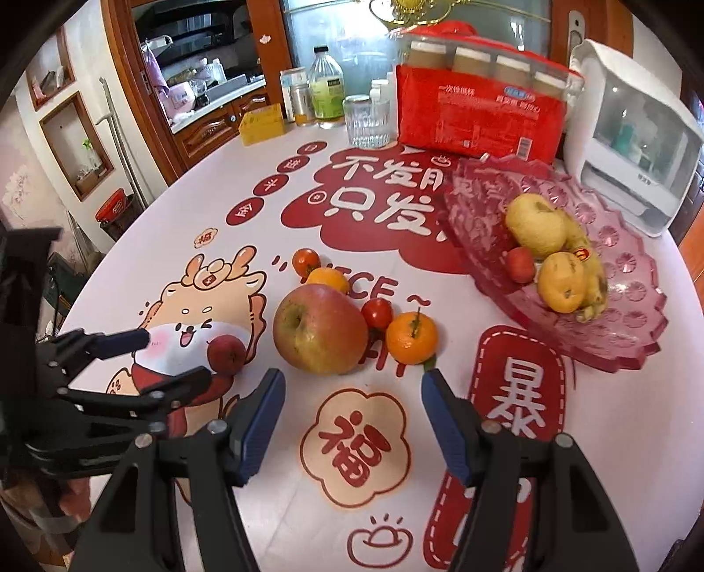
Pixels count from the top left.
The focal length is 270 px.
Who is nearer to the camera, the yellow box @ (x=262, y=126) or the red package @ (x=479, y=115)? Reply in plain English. The red package is in front.
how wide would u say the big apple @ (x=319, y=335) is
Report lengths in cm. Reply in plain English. 6.9 cm or so.
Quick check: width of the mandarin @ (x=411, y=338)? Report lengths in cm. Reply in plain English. Roughly 3.8 cm.
